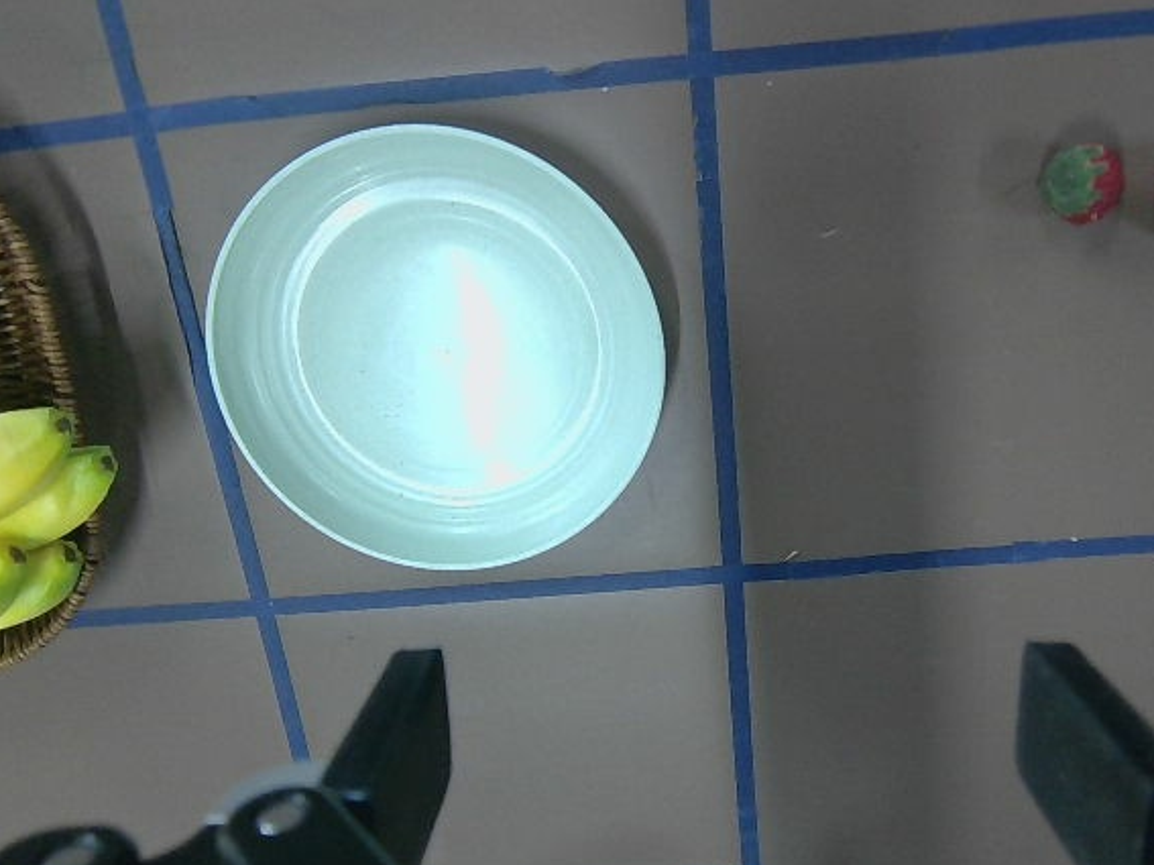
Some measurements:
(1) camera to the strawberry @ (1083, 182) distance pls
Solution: around 0.378 metres
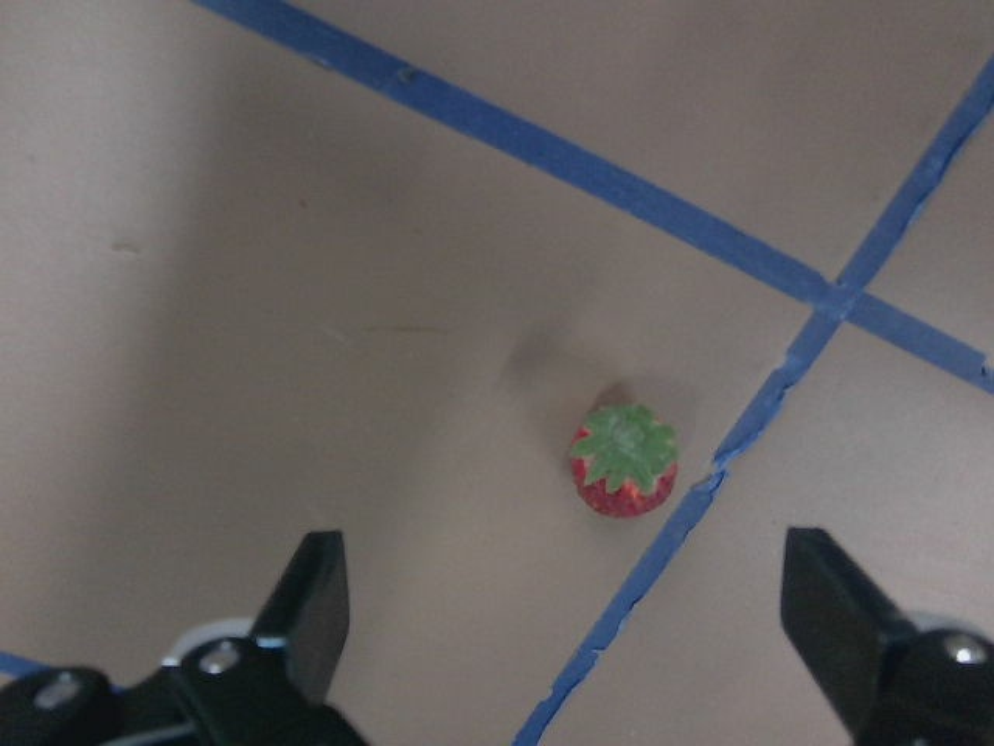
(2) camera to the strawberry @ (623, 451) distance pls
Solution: around 0.200 metres
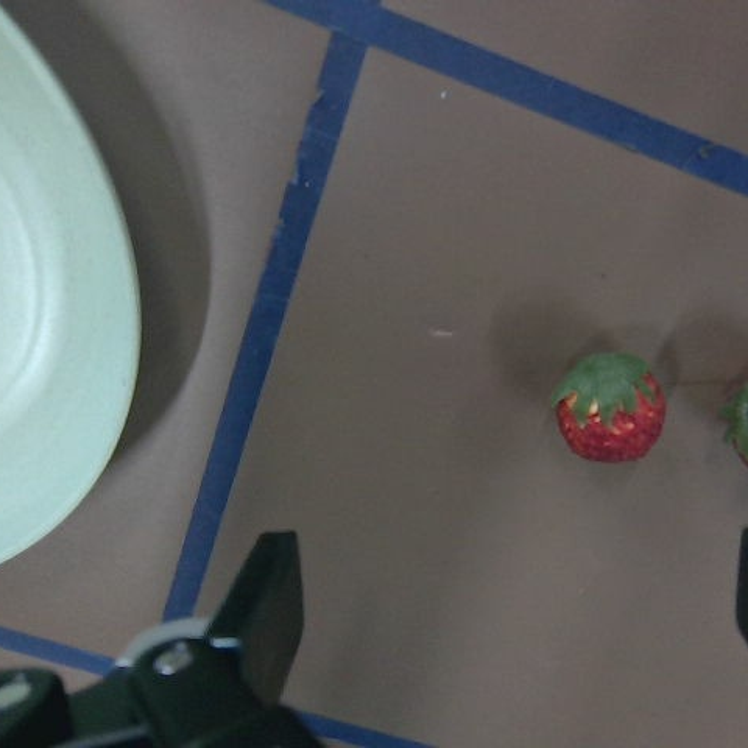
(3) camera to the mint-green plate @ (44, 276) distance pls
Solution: around 0.201 metres
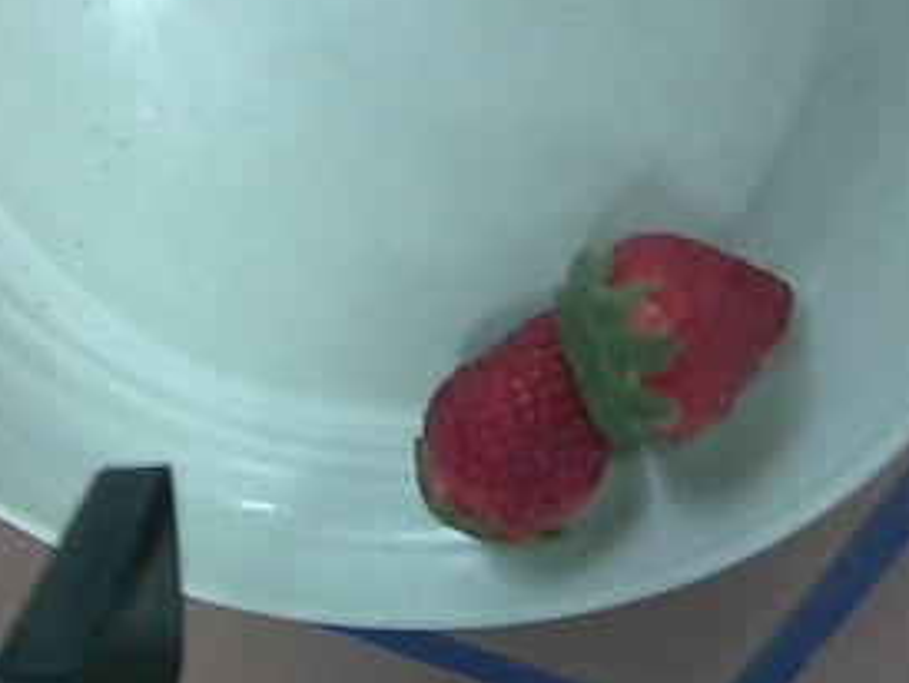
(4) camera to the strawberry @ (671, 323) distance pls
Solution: around 0.221 metres
